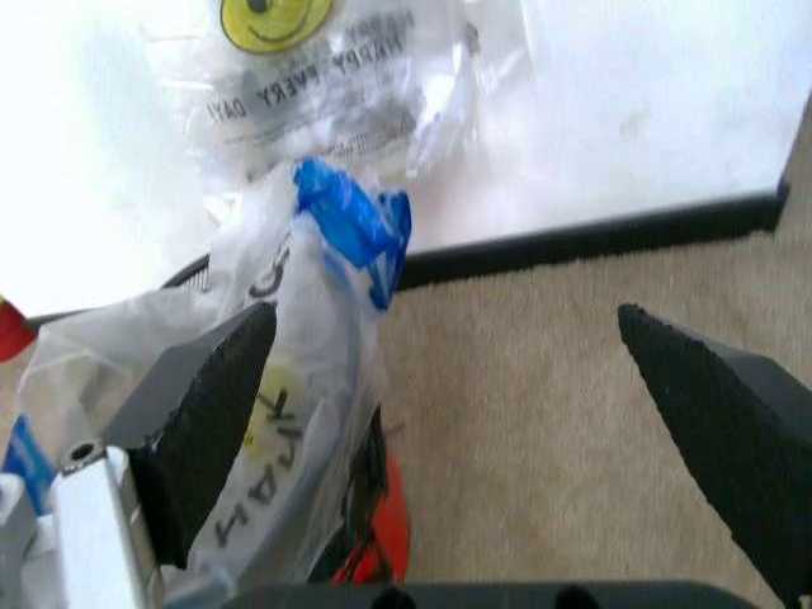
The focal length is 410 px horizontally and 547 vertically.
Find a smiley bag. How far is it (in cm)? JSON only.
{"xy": [357, 83], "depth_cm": 43.0}
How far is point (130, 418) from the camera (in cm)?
7.4
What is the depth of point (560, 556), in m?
0.421
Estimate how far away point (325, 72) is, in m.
0.421
